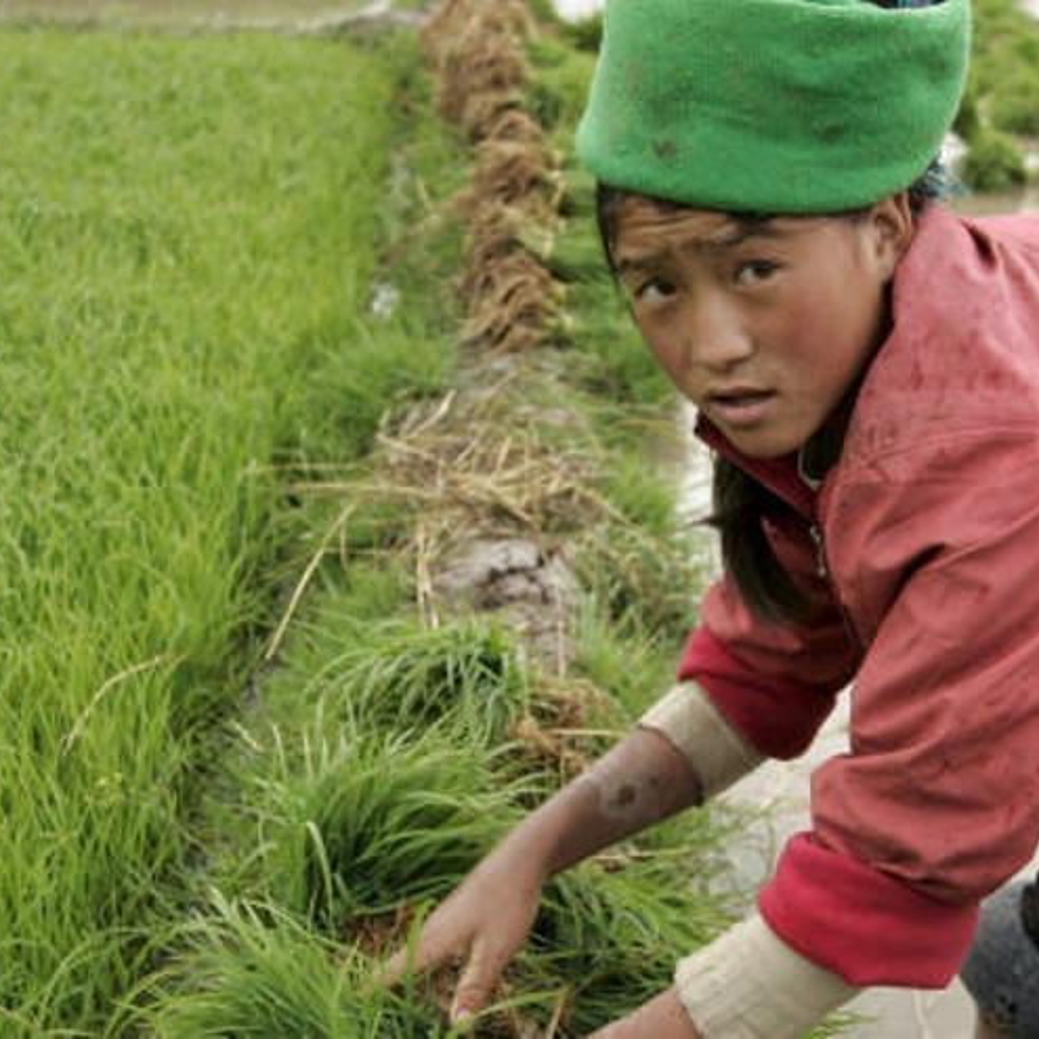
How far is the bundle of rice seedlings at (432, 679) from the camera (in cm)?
236.1
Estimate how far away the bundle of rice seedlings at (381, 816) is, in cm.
204.3
